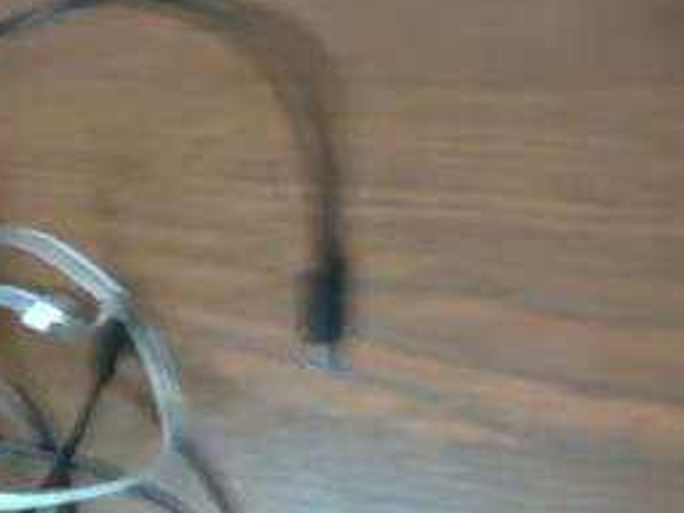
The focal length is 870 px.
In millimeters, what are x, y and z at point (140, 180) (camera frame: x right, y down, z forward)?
(-85, -31, 360)

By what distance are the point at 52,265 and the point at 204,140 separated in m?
0.086

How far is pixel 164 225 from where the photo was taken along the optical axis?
35.5 centimetres

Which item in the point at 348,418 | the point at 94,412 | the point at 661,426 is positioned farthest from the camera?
the point at 94,412

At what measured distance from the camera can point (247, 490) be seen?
334mm

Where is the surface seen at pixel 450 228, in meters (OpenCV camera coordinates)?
(0.039, -0.010, 0.329)

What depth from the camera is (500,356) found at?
32.0cm

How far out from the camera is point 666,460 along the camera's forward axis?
0.996 ft

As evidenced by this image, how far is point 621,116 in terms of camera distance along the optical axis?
321 millimetres

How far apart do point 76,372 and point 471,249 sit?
0.559 ft

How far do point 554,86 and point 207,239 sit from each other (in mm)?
143

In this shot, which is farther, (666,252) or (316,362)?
(316,362)

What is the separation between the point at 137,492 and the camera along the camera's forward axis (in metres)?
0.345

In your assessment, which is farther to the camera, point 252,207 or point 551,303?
point 252,207

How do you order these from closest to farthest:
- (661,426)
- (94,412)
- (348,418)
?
(661,426)
(348,418)
(94,412)

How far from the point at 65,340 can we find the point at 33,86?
11.3 centimetres

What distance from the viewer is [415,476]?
1.053 ft

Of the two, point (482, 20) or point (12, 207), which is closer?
point (482, 20)

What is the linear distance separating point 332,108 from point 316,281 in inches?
2.68

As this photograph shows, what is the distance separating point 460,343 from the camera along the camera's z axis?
1.062 feet

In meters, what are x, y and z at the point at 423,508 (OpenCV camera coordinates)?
(0.030, 0.094, 0.319)

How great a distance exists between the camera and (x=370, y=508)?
1.061 feet

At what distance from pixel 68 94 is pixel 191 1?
0.066 meters
